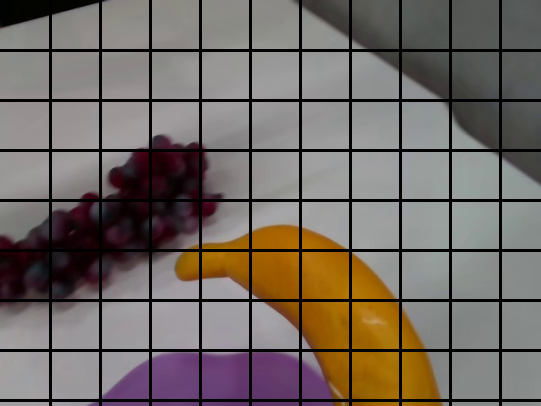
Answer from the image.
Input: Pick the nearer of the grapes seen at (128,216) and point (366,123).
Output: grapes seen at (128,216)
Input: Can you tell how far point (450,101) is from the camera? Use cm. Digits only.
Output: 63.2
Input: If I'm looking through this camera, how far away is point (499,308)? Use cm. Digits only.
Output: 40.8
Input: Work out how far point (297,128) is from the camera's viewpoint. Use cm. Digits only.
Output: 54.6
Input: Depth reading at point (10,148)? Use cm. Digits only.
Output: 50.1
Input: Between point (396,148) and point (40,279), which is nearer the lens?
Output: point (40,279)
